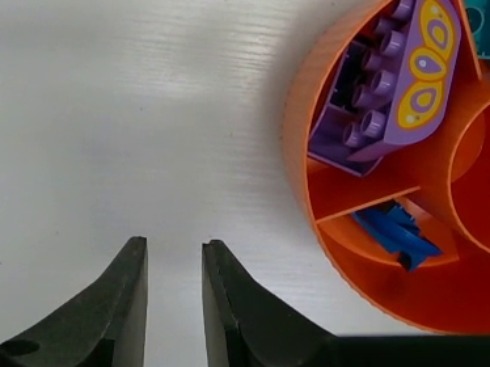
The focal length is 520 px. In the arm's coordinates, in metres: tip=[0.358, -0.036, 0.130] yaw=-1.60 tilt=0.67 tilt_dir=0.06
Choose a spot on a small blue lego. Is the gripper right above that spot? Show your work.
Small blue lego: at (385, 220)
Going straight down, the gripper lands at: (194, 162)
Error right in the picture ~ 0.094 m
Error up in the picture ~ -0.019 m
Picture right, in the arm's axes = (cos(yaw), sin(yaw)) = (cos(-1.60), sin(-1.60)) = (-0.029, -1.000)
Picture up, in the arm's axes = (-sin(yaw), cos(yaw)) = (1.000, -0.029)
Move = error right * picture right + error up * picture up = 0.094 * (-0.029, -1.000) + (-0.019) * (1.000, -0.029) = (-0.022, -0.093) m
Goal = tip + move = (0.358, -0.036) + (-0.022, -0.093) = (0.336, -0.129) m
Length of the move = sqrt((-0.022)**2 + (-0.093)**2) = 0.096 m
Lined up (within 0.02 m)? 0.096 >= 0.02, so no
